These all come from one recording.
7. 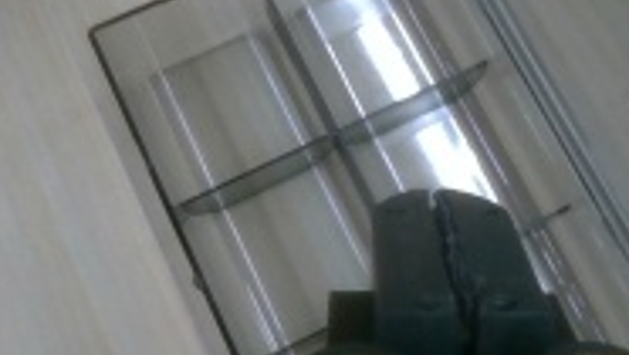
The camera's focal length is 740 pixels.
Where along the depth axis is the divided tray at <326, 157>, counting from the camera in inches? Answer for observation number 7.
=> about 10.9 inches
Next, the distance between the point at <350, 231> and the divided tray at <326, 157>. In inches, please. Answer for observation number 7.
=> about 1.2 inches
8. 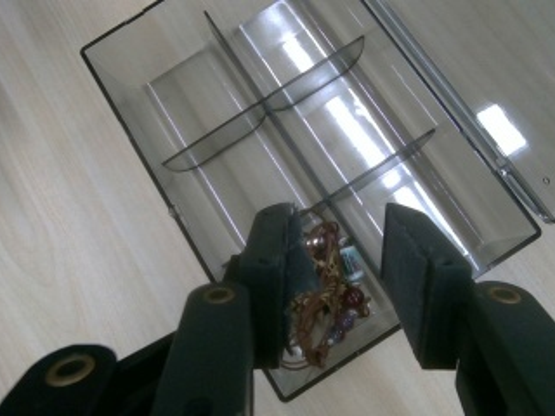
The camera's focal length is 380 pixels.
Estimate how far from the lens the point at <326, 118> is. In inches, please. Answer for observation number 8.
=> about 8.1 inches
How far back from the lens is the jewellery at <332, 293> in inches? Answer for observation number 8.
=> about 6.6 inches
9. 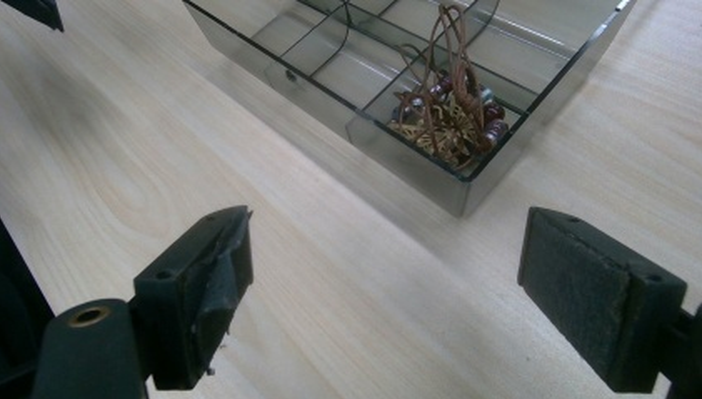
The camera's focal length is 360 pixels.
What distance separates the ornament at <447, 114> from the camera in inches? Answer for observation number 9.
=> about 6.4 inches
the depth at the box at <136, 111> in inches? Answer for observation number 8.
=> about 8.8 inches
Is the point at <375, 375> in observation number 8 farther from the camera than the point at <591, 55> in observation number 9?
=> yes
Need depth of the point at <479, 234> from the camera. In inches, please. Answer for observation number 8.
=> about 7.3 inches
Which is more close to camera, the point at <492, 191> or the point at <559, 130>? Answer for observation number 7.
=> the point at <559, 130>
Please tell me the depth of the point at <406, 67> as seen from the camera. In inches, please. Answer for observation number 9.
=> about 7.9 inches
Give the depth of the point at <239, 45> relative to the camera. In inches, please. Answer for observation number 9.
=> about 7.2 inches
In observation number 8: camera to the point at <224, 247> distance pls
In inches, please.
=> about 8.0 inches
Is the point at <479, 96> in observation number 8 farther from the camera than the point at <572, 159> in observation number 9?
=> yes
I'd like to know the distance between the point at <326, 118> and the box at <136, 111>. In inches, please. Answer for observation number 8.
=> about 4.4 inches
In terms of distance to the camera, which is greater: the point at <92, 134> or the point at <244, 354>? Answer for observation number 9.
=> the point at <92, 134>
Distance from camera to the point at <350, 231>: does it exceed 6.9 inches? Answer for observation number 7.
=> yes
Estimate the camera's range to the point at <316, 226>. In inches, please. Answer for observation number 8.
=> about 7.3 inches
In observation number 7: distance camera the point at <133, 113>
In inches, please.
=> about 11.3 inches
